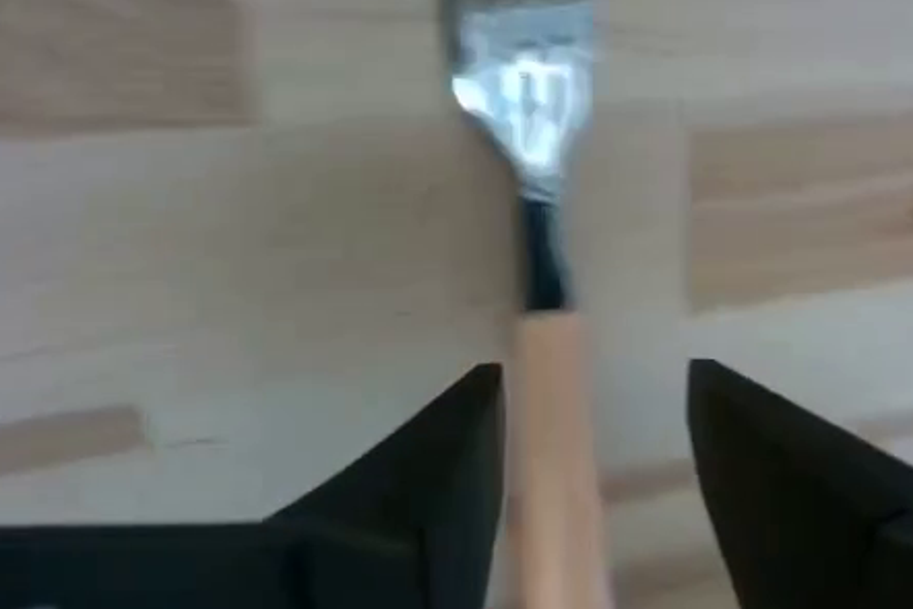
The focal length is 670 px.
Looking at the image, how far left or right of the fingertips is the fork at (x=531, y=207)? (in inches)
0.4 in to the left

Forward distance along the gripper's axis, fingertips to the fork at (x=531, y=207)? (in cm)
~0.8 cm

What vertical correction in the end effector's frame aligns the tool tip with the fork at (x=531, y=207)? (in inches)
1.1 in up

